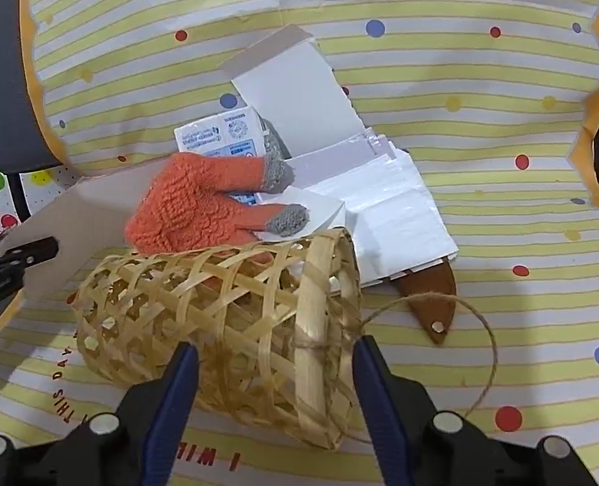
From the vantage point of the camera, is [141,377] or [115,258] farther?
[115,258]

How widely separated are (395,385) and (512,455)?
0.117 ft

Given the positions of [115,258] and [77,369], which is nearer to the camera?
[115,258]

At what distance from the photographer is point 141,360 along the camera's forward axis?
151 mm

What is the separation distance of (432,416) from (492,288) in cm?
18.0

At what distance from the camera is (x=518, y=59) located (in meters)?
0.260

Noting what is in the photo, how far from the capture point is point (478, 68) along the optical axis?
0.274 metres

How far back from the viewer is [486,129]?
1.015 ft

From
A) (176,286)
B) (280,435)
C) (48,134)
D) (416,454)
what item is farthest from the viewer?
(48,134)

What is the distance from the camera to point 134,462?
66mm

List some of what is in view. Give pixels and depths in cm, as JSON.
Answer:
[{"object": "orange glove", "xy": [205, 204], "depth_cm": 28.2}, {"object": "cardboard", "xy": [86, 217], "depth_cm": 30.8}, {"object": "open white box", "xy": [293, 91], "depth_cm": 29.7}, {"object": "small carton", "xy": [218, 135], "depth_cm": 29.1}, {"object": "woven bamboo basket", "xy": [224, 320], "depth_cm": 13.5}, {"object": "striped yellow cloth", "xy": [400, 22], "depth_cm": 26.2}]

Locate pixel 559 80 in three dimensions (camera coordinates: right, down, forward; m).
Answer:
(0.228, -0.142, 0.259)

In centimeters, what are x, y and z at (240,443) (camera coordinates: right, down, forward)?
(-2.8, 9.8, 16.9)

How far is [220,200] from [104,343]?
0.154m

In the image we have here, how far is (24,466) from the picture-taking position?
59 millimetres

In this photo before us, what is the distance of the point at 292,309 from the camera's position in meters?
0.128

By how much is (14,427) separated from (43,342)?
0.271ft

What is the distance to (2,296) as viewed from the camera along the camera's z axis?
192mm
